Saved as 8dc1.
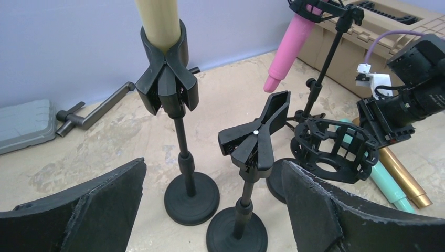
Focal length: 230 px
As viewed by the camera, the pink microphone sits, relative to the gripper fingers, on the right.
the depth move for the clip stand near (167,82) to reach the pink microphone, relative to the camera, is farther
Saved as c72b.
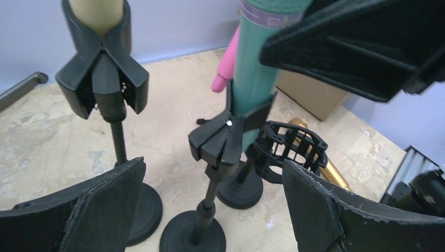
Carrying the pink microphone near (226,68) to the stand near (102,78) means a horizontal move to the left in the frame.
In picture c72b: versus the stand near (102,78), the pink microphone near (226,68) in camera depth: farther
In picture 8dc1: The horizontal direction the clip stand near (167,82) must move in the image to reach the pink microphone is right.
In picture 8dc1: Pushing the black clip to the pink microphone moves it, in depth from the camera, farther
